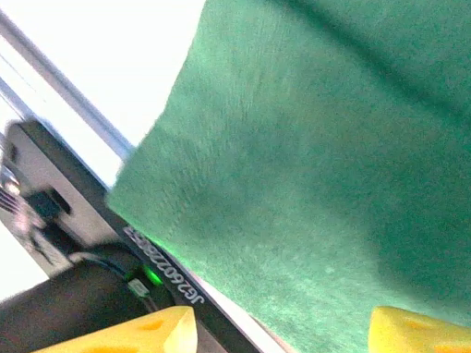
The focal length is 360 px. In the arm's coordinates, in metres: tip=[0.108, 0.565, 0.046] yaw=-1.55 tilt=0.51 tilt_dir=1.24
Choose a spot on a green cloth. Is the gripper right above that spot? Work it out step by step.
Green cloth: pixel (356, 151)
Spot straight below the gripper: (318, 277)
Gap right in the picture: about 0.010 m
Gap up in the picture: about 0.042 m
Picture right, in the arm's axes = (cos(yaw), sin(yaw)) = (cos(-1.55), sin(-1.55)) = (0.021, -1.000)
Picture up, in the arm's axes = (-sin(yaw), cos(yaw)) = (1.000, 0.021)
Move = gap right * picture right + gap up * picture up = 0.010 * (0.021, -1.000) + 0.042 * (1.000, 0.021) = (0.042, -0.009) m
Target = tip + move = (0.108, 0.565) + (0.042, -0.009) = (0.150, 0.556) m
Length of the move = sqrt(0.042^2 + (-0.009)^2) = 0.043 m
Lined up (within 0.02 m)? 0.043 >= 0.02, so no
